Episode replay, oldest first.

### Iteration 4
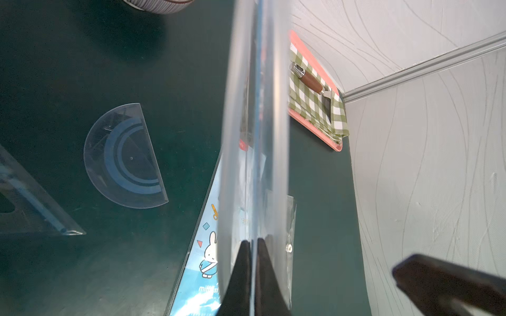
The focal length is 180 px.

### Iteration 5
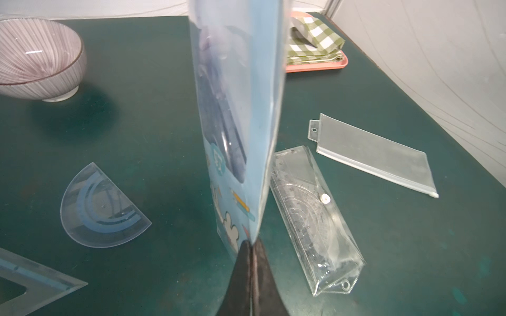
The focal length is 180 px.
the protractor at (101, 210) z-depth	197mm.
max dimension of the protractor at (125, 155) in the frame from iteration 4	91mm.
